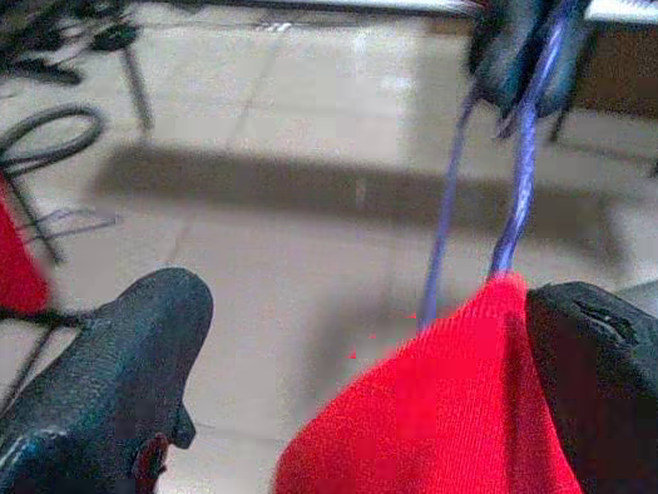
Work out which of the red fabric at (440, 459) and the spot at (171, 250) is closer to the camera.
the red fabric at (440, 459)
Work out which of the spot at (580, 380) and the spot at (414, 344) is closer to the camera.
the spot at (580, 380)
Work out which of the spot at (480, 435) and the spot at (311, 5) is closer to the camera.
the spot at (480, 435)
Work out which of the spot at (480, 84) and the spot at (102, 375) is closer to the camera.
the spot at (102, 375)
